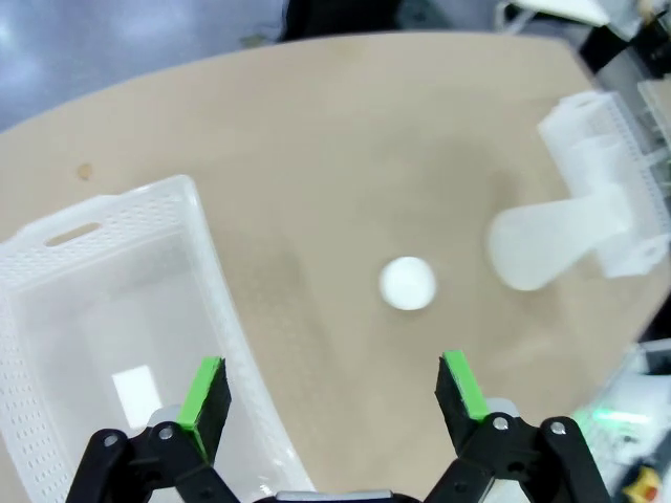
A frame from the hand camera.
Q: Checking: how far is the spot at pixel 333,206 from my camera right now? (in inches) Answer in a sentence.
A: The estimated depth of the spot at pixel 333,206 from the camera is 14.9 inches.
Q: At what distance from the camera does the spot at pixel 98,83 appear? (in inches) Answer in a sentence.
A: From the lens, the spot at pixel 98,83 is about 47.1 inches away.
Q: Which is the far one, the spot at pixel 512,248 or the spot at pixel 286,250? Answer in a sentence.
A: Of the spot at pixel 512,248 and the spot at pixel 286,250, the more distant from the viewpoint is the spot at pixel 512,248.
